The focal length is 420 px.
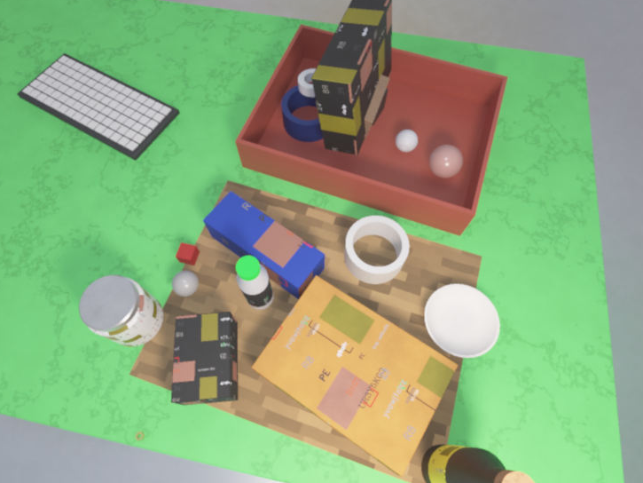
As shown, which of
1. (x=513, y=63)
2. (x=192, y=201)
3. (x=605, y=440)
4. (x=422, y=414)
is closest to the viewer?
(x=422, y=414)

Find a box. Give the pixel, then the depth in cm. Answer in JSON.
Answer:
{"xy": [265, 243], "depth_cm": 62.8}

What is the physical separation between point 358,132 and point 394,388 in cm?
38.1

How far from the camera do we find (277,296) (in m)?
0.660

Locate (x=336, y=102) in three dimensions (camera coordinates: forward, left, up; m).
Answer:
(0.603, -0.022, 0.201)

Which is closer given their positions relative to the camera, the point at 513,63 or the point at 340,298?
the point at 340,298

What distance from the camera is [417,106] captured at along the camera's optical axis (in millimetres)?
816

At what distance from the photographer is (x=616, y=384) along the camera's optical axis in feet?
4.250

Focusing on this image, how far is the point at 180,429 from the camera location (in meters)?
0.581

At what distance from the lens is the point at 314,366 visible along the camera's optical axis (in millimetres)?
562

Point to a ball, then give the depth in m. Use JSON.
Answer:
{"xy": [445, 161], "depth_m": 0.703}

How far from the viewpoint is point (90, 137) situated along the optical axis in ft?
2.570

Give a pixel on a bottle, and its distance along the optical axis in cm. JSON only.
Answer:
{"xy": [473, 474], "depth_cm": 41.3}

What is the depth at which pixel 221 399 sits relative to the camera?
56.6 cm

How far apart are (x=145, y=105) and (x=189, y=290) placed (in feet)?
1.316

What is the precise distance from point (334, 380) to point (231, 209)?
0.297m

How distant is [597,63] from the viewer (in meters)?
1.842

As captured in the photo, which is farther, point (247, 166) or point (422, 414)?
point (247, 166)

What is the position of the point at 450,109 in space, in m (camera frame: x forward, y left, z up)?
(0.813, -0.249, 0.256)

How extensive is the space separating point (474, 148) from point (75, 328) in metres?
0.736
